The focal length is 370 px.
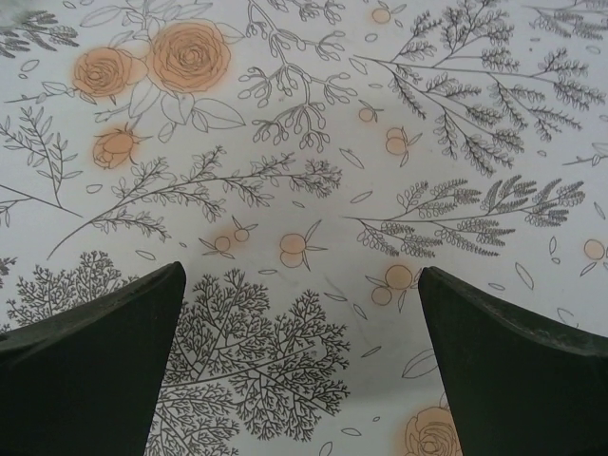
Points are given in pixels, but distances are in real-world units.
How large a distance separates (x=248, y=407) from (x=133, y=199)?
10.1 cm

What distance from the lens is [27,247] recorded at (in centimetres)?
15.9

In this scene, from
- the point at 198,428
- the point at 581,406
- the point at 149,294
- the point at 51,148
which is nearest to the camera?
the point at 581,406

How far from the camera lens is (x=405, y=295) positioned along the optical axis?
160mm

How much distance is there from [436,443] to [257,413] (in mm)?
73

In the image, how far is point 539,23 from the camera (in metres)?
0.188

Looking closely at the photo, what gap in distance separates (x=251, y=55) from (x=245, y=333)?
13.0 centimetres

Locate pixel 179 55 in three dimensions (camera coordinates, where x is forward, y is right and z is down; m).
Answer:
(0.179, -0.061, -0.082)

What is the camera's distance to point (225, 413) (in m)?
0.149

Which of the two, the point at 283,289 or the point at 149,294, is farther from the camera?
the point at 283,289

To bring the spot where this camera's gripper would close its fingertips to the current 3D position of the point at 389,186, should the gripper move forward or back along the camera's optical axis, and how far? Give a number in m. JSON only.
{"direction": "forward", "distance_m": 0.020}

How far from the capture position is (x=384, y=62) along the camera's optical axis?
18.1cm

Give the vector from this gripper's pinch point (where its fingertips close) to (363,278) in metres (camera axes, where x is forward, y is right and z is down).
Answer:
(0.011, 0.026, 0.003)

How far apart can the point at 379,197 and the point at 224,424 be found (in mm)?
115

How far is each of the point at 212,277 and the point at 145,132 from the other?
0.243 ft

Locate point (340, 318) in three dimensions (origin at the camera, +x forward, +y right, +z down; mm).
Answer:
(157, 15, 39)

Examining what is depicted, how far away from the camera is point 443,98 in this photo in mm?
178

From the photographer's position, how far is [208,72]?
17.8cm

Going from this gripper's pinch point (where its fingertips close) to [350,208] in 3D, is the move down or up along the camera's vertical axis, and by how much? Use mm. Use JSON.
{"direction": "up", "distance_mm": 27}

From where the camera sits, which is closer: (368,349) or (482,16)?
(368,349)

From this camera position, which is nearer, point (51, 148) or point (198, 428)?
point (198, 428)

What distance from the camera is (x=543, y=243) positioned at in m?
0.166

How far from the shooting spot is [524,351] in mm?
79

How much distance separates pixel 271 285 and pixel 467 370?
82 mm

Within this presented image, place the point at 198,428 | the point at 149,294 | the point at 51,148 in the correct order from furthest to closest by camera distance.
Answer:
the point at 51,148 > the point at 198,428 > the point at 149,294

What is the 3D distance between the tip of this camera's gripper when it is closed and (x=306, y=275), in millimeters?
11

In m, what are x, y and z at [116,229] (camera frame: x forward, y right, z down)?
(0.162, -0.082, 0.001)
